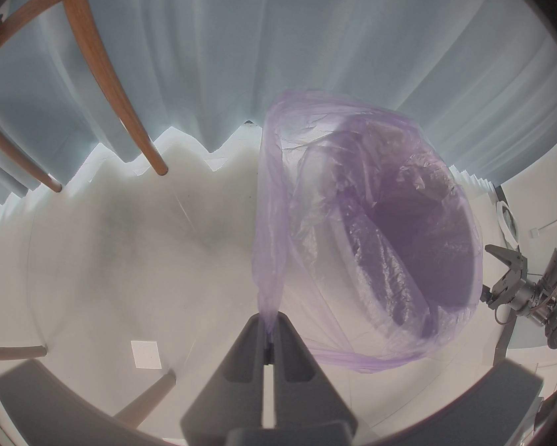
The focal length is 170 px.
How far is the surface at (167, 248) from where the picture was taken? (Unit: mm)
302 millimeters

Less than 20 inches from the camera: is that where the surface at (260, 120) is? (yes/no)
Yes

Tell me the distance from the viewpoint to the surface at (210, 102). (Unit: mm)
258 millimeters

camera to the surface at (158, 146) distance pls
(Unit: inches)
14.9 inches

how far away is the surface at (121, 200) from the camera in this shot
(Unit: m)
0.309 meters

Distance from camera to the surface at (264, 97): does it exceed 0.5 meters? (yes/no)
No

